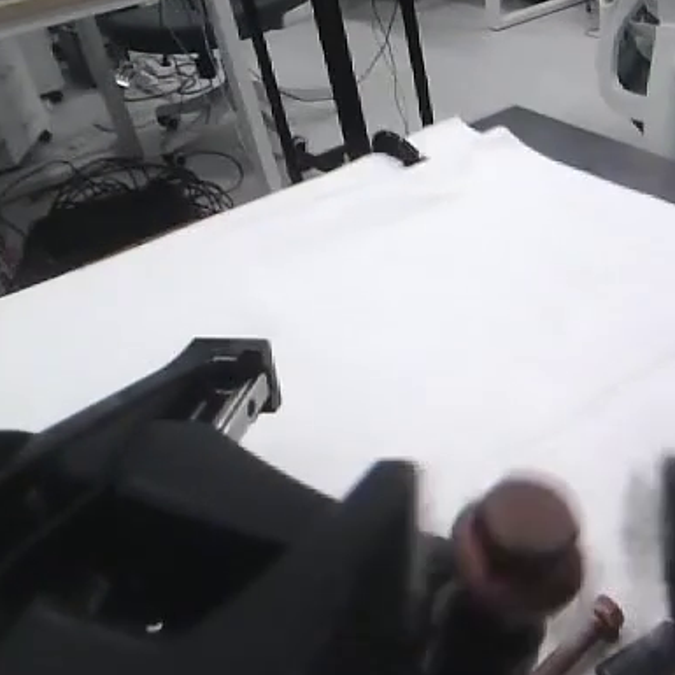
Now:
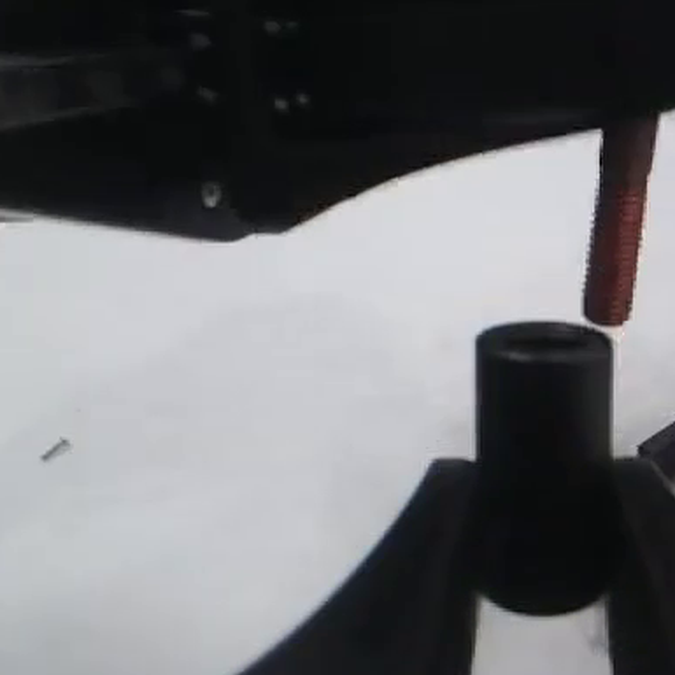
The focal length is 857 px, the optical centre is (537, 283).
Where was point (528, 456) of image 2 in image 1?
moved
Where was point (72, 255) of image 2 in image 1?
[17, 370]
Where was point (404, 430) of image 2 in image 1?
hidden
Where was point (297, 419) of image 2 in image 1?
hidden
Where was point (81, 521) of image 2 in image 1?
out of view
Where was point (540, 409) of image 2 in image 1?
moved
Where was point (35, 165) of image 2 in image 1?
moved
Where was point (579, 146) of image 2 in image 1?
[572, 270]
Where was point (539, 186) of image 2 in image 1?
[526, 318]
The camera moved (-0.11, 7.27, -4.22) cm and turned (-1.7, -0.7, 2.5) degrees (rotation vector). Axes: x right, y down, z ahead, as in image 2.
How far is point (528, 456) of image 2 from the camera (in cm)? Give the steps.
In image 1: it moved, so can't triangulate
Depth by eye ≈ 10.3 cm
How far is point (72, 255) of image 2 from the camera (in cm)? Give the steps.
In image 1: (17, 370)
Lens distortion: small
Corrected for the turn = (17, 370) rotated by (1.7, 0.7, -2.5) degrees = (36, 366)
Parallax in y = 366 − 255 = 111 px
Pixels from centre = 366 − 283 = 83 px
Depth = (focal length × move down − pixels from centre × move ahead) ÷ parallax = (857 × 7.27 − 83 × (-4.22)) ÷ 111 = (6230.39 − (-350.26)) ÷ 111 = 6580.65 ÷ 111 = 59.3 cm
